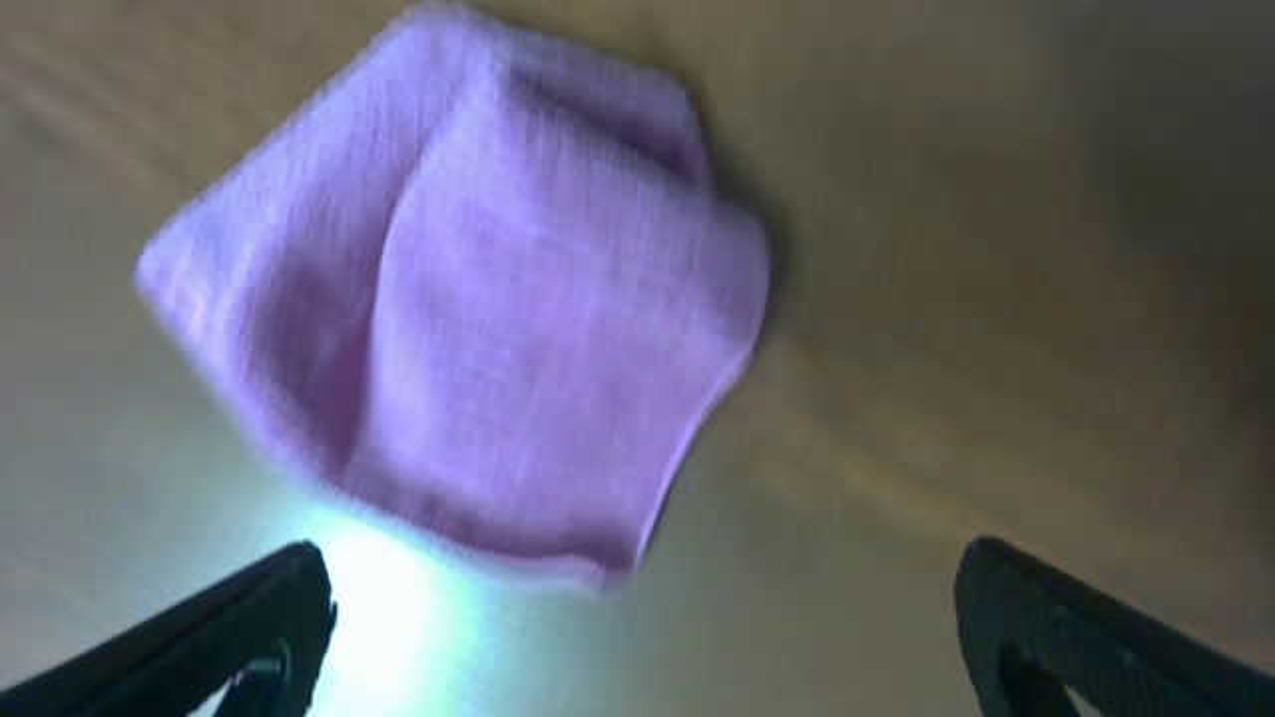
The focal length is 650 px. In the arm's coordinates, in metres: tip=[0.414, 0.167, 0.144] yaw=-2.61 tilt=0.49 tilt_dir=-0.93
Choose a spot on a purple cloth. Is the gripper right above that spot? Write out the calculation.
Purple cloth: at (453, 289)
Going straight down, the gripper lands at: (656, 471)
Offset right in the picture ~ -0.073 m
Offset up in the picture ~ 0.066 m
Picture right, in the arm's axes = (cos(yaw), sin(yaw)) = (cos(-2.61), sin(-2.61)) = (-0.862, -0.507)
Picture up, in the arm's axes = (-sin(yaw), cos(yaw)) = (0.507, -0.862)
Move = offset right * picture right + offset up * picture up = -0.073 * (-0.862, -0.507) + 0.066 * (0.507, -0.862) = (0.096, -0.020) m
New position = tip + move = (0.414, 0.167) + (0.096, -0.020) = (0.510, 0.147) m
Distance to move = sqrt(0.096**2 + (-0.020)**2) = 0.098 m
Lined up (within 0.02 m)? 0.098 >= 0.02, so no
